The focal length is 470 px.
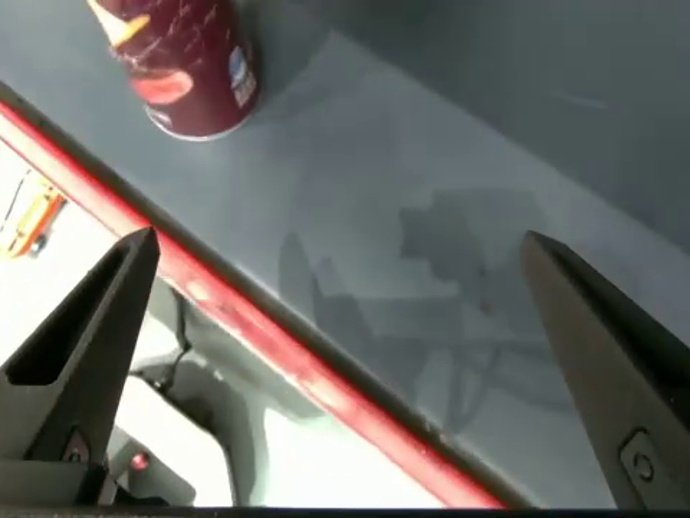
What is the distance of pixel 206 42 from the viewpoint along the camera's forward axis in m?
0.198

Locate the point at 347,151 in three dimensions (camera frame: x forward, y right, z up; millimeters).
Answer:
(256, 1, 58)

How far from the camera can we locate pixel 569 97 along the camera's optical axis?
26.7 centimetres

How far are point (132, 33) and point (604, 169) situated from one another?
237 mm

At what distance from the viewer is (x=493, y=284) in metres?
0.240

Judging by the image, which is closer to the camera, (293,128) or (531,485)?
(531,485)

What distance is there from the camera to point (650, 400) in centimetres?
8.0

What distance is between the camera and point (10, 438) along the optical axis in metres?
0.062

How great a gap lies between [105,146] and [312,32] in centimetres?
13.6

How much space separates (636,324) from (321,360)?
0.159 meters

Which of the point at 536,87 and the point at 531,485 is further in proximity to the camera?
the point at 536,87

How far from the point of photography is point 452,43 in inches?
10.75

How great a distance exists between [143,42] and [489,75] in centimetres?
18.4

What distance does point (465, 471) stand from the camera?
22.2 centimetres

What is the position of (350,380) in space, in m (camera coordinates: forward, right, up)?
(0.230, 0.002, -0.059)

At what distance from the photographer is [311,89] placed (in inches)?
10.41

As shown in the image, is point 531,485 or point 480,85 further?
point 480,85

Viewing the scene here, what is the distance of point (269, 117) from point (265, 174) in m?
0.035

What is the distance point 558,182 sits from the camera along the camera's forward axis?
0.835ft

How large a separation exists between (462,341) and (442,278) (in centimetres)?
3.2

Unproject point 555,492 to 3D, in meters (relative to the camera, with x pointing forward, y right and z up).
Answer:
(0.217, 0.094, -0.105)
